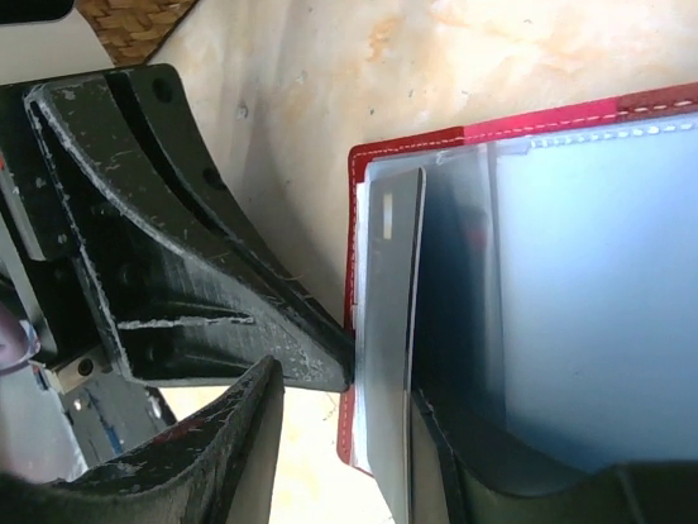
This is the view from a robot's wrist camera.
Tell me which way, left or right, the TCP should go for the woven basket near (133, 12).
left

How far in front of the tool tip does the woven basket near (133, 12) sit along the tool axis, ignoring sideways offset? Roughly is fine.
roughly 0.18 meters

